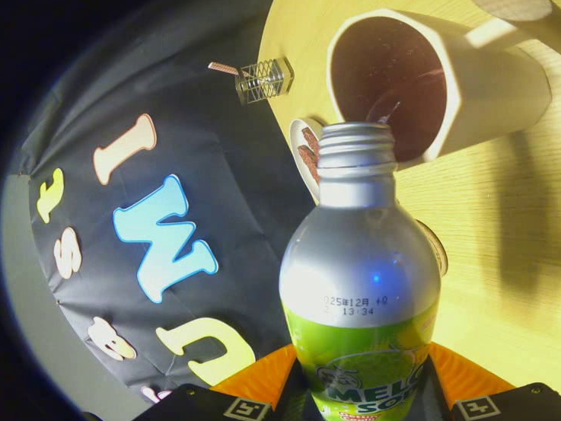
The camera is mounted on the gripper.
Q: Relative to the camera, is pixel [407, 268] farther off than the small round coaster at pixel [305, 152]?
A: no
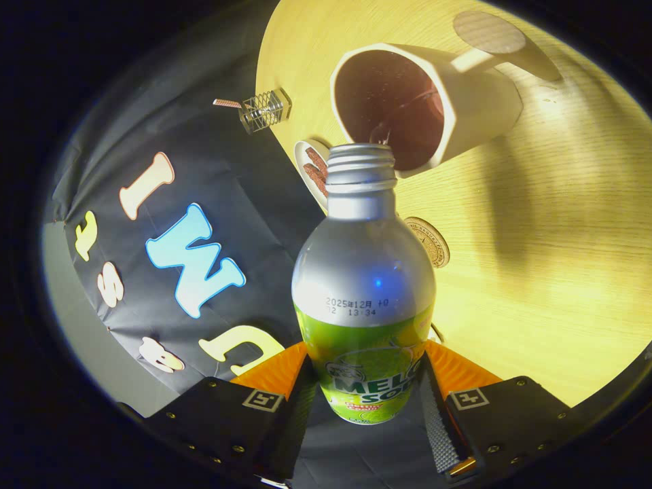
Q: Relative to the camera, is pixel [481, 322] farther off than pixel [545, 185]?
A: yes
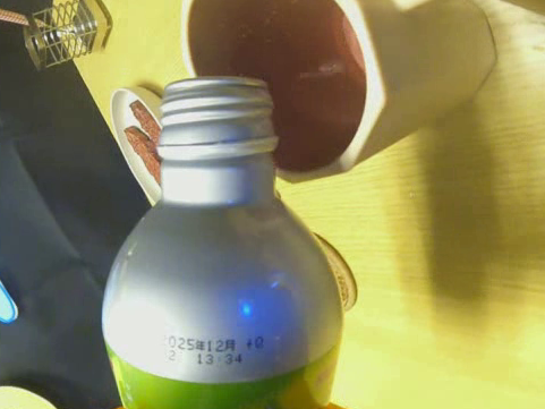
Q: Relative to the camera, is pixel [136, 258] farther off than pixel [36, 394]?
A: no
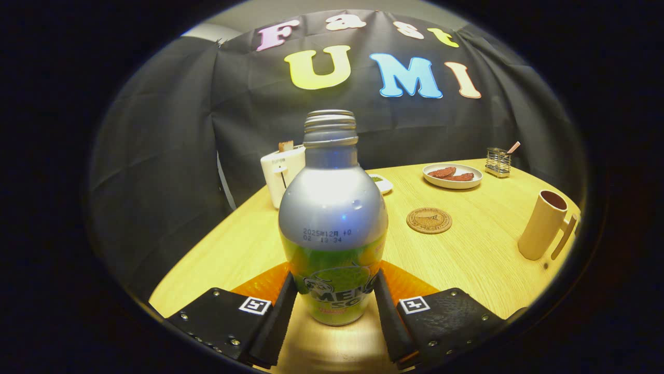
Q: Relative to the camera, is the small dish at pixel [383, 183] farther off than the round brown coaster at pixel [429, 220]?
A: yes
